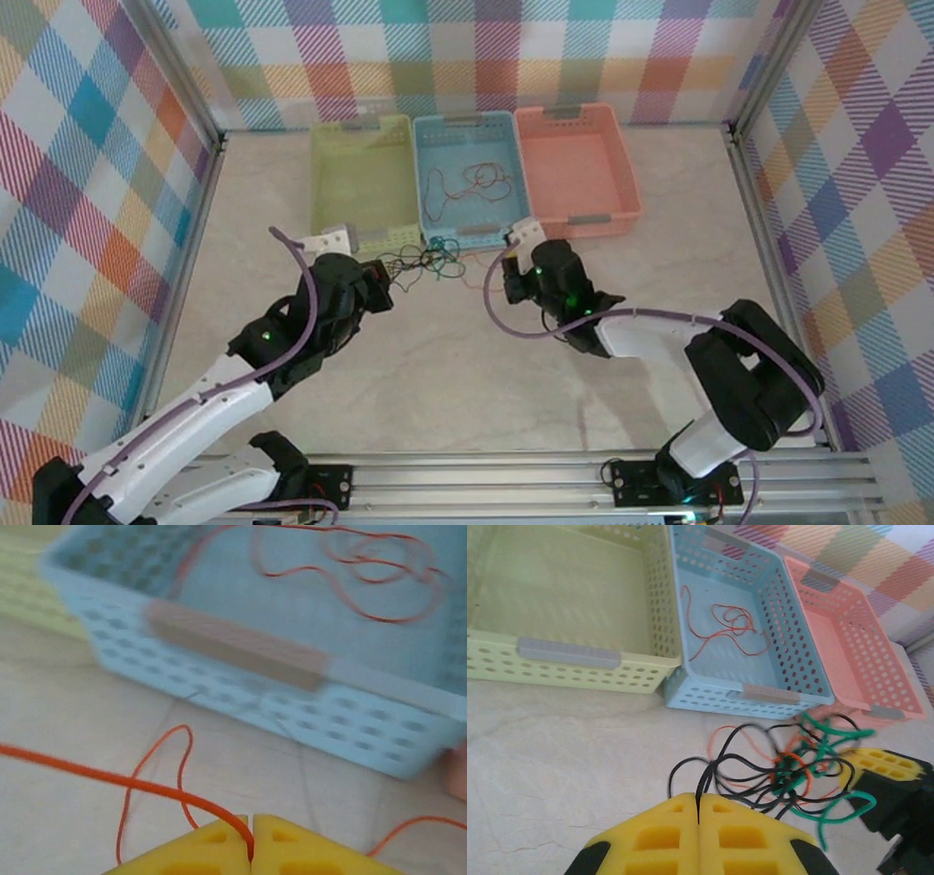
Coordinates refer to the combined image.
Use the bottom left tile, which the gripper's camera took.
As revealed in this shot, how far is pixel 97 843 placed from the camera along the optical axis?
0.667 feet

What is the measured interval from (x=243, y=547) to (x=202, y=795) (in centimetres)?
20.5

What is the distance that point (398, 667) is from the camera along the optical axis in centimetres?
25.5

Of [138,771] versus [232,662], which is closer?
[232,662]

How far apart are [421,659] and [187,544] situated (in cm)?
18.5

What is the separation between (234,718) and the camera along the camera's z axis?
240mm

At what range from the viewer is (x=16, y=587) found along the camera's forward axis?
0.25m

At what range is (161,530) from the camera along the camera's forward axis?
0.27m

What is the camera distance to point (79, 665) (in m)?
0.27

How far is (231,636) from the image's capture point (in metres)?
0.16

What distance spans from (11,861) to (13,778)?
4.4cm

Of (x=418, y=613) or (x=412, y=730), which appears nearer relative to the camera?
(x=412, y=730)

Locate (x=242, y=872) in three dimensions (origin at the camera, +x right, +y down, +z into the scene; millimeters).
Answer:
(2, 28, 69)

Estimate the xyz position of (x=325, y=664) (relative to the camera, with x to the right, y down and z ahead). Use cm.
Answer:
(3.4, -1.3, 15.4)

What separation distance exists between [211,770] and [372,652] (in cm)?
12.6

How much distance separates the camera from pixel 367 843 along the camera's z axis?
0.20 metres

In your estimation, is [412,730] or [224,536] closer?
[412,730]
